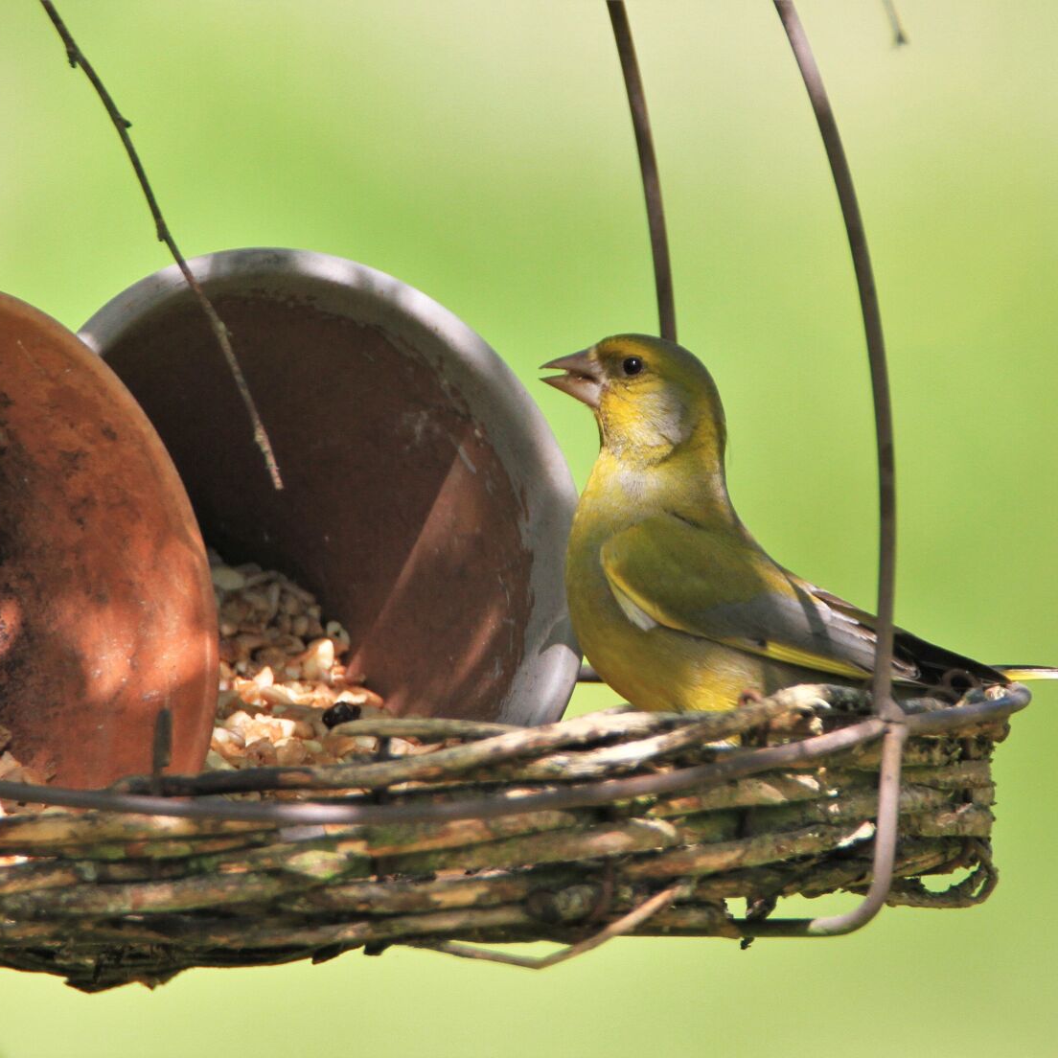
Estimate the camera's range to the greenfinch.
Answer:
57.0 centimetres
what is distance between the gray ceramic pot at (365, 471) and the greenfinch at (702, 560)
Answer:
9.6 centimetres
